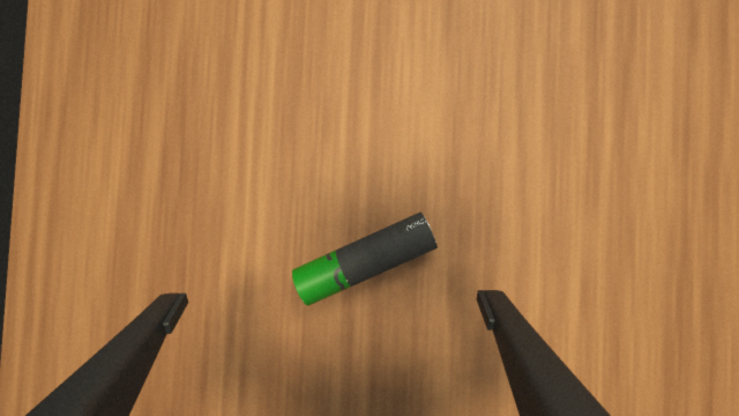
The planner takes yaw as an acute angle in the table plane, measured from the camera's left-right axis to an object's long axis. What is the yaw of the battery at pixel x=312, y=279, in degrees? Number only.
24
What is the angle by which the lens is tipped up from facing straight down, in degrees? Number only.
4
